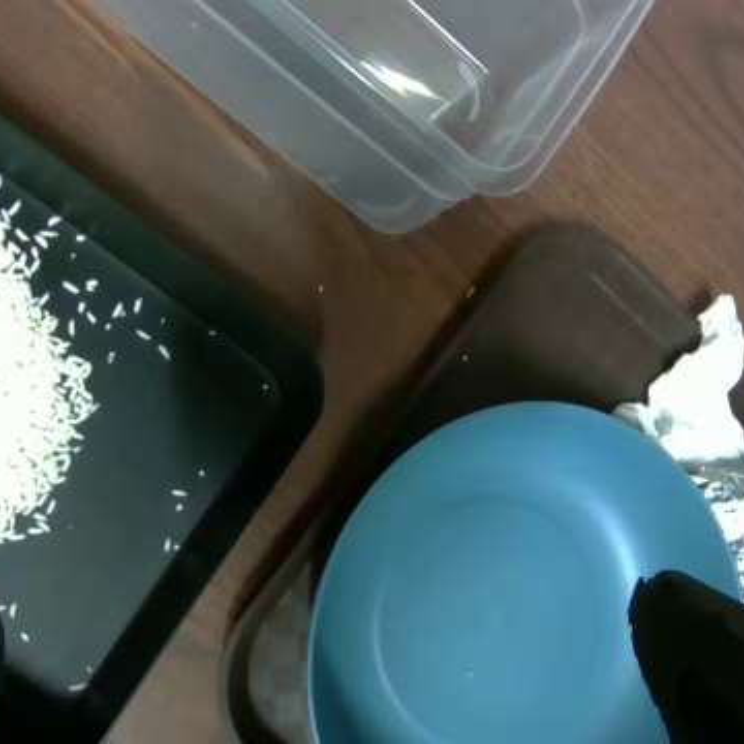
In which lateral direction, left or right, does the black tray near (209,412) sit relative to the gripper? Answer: Left
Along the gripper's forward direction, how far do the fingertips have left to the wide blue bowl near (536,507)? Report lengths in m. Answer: Approximately 0.192 m
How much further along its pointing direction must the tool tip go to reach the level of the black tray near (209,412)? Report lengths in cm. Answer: Approximately 18.3 cm
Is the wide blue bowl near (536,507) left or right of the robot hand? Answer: Right
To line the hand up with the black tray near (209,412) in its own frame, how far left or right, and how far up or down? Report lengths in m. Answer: 0.044 m left; 0.071 m down
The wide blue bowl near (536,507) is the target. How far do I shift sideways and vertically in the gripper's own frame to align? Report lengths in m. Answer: 0.108 m right; 0.128 m down
